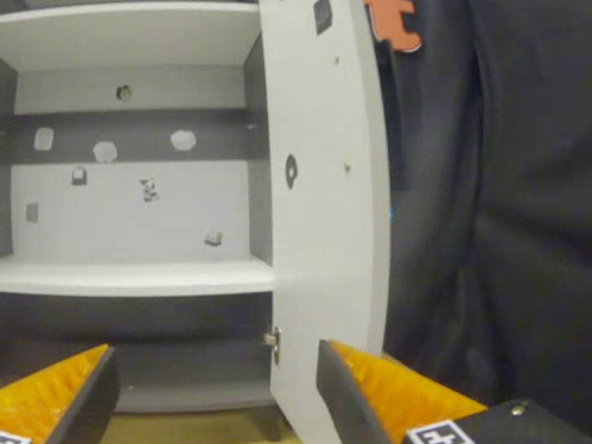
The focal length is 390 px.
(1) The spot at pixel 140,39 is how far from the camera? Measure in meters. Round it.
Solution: Roughly 0.55m.
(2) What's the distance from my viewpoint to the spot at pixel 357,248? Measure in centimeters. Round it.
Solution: Roughly 29cm.
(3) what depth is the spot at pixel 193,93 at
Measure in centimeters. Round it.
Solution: Roughly 71cm.
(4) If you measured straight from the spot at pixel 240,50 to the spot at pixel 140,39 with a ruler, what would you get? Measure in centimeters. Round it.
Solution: Roughly 20cm.
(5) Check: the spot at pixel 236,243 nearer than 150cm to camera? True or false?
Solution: True.
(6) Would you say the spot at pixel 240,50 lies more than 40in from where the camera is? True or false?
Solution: False.
